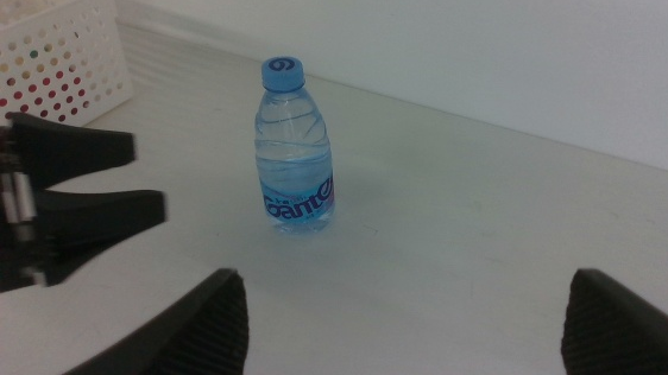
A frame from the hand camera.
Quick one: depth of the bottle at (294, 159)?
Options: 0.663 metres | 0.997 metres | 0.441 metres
0.441 metres
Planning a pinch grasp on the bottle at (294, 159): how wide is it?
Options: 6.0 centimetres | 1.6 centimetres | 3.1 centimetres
6.0 centimetres
